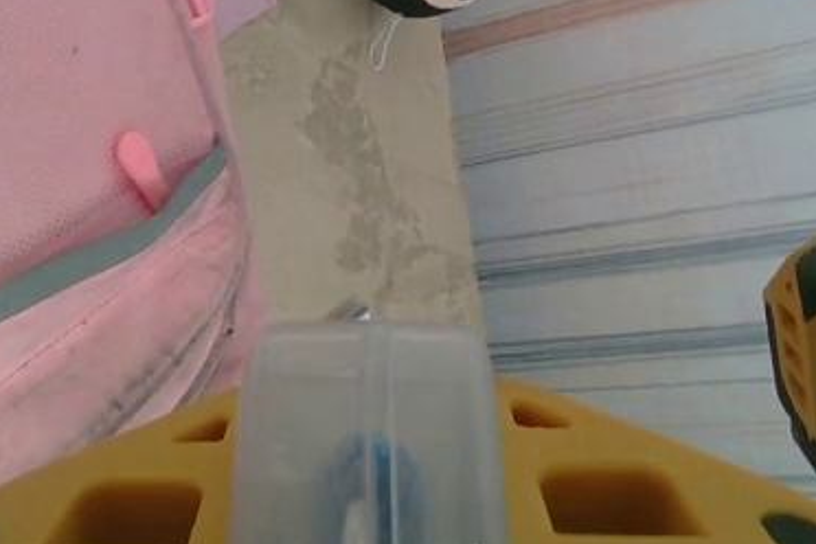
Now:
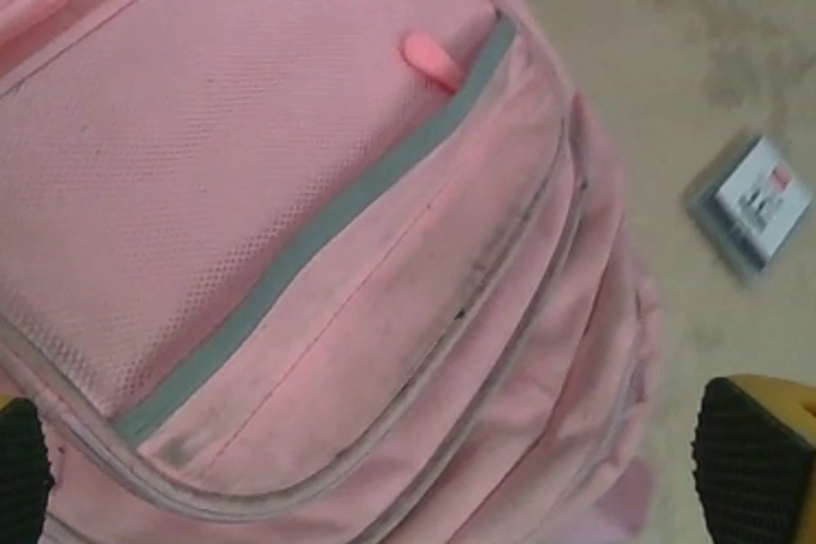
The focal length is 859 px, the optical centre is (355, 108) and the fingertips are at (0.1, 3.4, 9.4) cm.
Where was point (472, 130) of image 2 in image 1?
[154, 252]
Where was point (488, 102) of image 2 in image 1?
[178, 227]
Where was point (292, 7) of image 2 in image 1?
[22, 60]
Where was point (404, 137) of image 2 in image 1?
[87, 241]
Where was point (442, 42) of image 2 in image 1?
[157, 151]
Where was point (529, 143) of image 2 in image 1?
[201, 280]
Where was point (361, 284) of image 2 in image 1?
out of view
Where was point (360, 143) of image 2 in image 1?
[39, 233]
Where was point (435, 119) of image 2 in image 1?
[125, 233]
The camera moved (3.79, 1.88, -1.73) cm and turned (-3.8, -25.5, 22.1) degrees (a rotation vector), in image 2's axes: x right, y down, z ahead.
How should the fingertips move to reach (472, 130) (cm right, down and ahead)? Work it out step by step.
Match in image 1: (154, 252)
Lens distortion: small
With the camera's turn undone = (154, 252) rotated by (3.8, 25.5, -22.1) degrees = (592, 186)
Shift in x = 592 - 472 = 120 px
Pixels from centre = 592 - 355 = 237 px
Depth = (focal length * move right - pixels from centre * move ahead) / shift = (859 * 3.79 - 237 * (-1.73)) / 120 = (3255.61 - (-410.01)) / 120 = 3665.62 / 120 = 30.5 cm
Right of the camera = (x - centre x) * depth / focal length = (472 - 355) * 30.5 / 859 = 4.2 cm
Down from the camera = (y - centre y) * depth / focal length = (130 - 108) * 30.5 / 859 = 0.8 cm
From the fingertips = (right, down, depth) - fingertips = (4.2, 0.8, 30.5) - (0.1, 3.4, 9.4) = (4.1, -2.6, 21.1) cm
Between the fingers? no
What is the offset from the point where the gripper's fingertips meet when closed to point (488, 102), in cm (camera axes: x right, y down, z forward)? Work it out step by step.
Match in image 1: (178, 227)
Lens distortion: small
With the camera's turn undone = (178, 227) rotated by (3.8, 25.5, -22.1) degrees = (605, 155)
Shift in x = 605 - 488 = 117 px
Pixels from centre = 605 - 355 = 250 px
Depth = (focal length * move right - pixels from centre * move ahead) / shift = (859 * 3.79 - 250 * (-1.73)) / 117 = (3255.61 - (-432.5)) / 117 = 3688.11 / 117 = 31.5 cm
Right of the camera = (x - centre x) * depth / focal length = (488 - 355) * 31.5 / 859 = 4.9 cm
Down from the camera = (y - centre y) * depth / focal length = (102 - 108) * 31.5 / 859 = -0.2 cm
From the fingertips = (right, down, depth) - fingertips = (4.9, -0.2, 31.5) - (0.1, 3.4, 9.4) = (4.8, -3.6, 22.1) cm
Between the fingers? no
